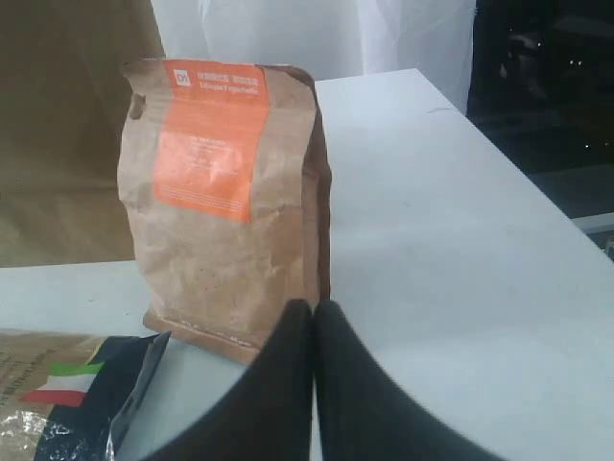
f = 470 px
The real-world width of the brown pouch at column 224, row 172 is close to 133 mm.
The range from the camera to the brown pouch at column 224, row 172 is 265 mm.
